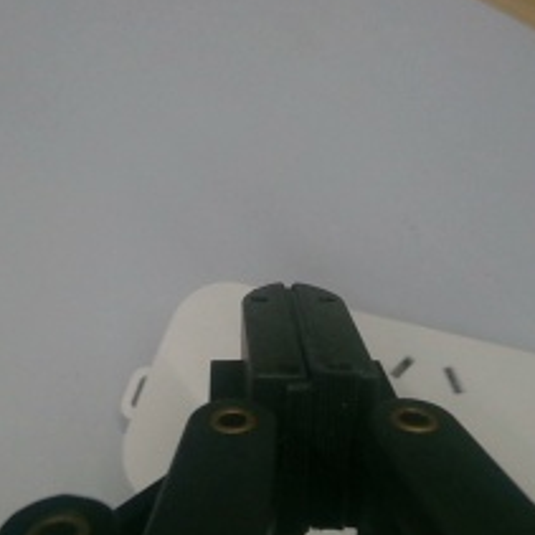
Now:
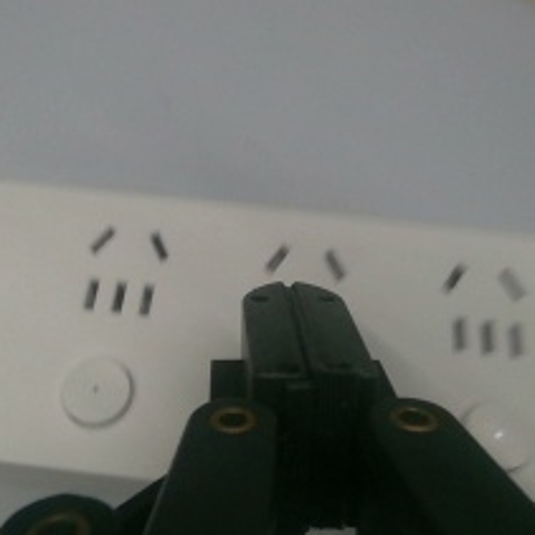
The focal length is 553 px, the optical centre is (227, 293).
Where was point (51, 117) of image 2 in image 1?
[307, 230]
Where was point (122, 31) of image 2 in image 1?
[367, 156]
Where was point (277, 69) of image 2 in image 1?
[512, 207]
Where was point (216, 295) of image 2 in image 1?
[509, 435]
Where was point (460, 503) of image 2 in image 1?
on the gripper
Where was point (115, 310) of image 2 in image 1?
hidden
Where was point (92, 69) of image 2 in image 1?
[341, 189]
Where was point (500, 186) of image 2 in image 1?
out of view
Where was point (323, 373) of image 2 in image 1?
on the gripper
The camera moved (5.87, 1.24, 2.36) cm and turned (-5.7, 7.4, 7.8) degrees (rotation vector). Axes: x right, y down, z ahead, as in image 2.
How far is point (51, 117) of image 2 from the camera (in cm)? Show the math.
Same point in image 1: (307, 230)
Lens distortion: small
Without the rotation = (307, 230) rotated by (5.7, -7.4, -7.8) degrees = (223, 169)
Disparity in x = 223 - 51 = 172 px
Pixels from centre = 223 - 227 = -4 px
Depth = (focal length * move right - pixels from centre * move ahead) / disparity = (553 * 5.87 - (-4) * 2.36) / 172 = (3246.11 - (-9.44)) / 172 = 3255.55 / 172 = 18.9 cm
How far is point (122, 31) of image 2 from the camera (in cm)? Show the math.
Same point in image 1: (367, 156)
Lens distortion: small
Without the rotation = (367, 156) rotated by (5.7, -7.4, -7.8) degrees = (273, 86)
Disparity in x = 273 - 122 = 151 px
Pixels from centre = 273 - 227 = 46 px
Depth = (focal length * move right - pixels from centre * move ahead) / disparity = (553 * 5.87 - 46 * 2.36) / 151 = (3246.11 - 108.56) / 151 = 3137.55 / 151 = 20.8 cm
